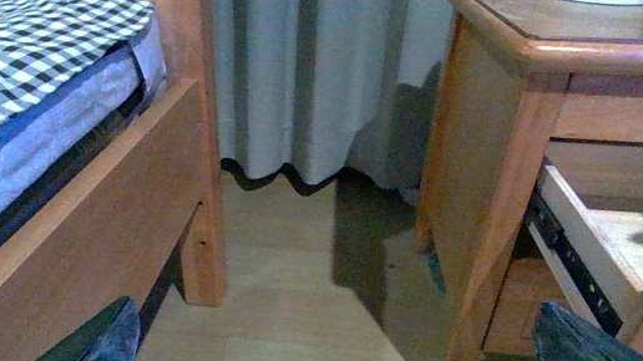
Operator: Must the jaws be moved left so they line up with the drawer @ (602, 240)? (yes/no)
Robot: no
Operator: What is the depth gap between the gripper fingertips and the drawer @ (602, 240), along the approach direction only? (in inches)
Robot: 9.0 in
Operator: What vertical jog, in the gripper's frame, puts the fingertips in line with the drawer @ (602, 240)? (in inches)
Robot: down: 5.2 in
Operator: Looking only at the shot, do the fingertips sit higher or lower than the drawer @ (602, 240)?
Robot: lower
